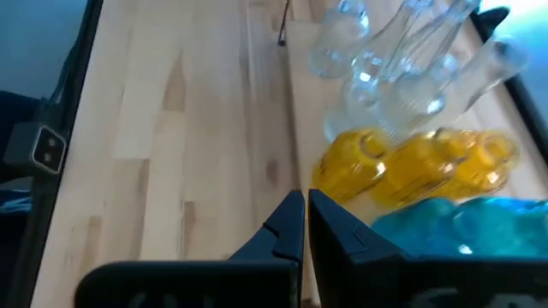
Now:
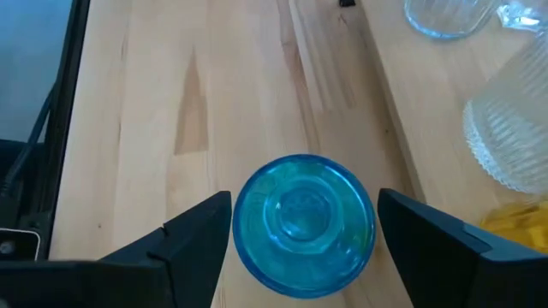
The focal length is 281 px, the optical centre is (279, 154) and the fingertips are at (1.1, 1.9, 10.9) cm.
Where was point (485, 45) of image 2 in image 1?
[343, 84]
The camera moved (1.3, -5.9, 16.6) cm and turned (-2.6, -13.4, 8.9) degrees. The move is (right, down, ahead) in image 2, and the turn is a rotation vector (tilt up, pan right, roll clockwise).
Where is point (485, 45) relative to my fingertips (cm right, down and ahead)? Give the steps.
Match in image 1: (343, 84)
Lens distortion: small
Without the rotation = (343, 84) rotated by (2.6, 13.4, -8.9) degrees = (404, 48)
Parallax in x = 404 − 485 = -81 px
Pixels from centre = 404 − 279 = 125 px
Depth = (focal length × move right − pixels from centre × move ahead) ÷ parallax = (281 × 1.3 − 125 × 16.6) ÷ (-81) = (365.3 − 2075) ÷ (-81) = -1709.7 ÷ (-81) = 21.1 cm
Right of the camera ≈ 15.7 cm
Down from the camera ≈ -8.3 cm
Offset = (right, down, depth) − fingertips = (15.7, -8.3, 21.1) − (1.1, 1.9, 10.9) = (14.6, -10.2, 10.2) cm
Would closing now pinch that exact spot? no
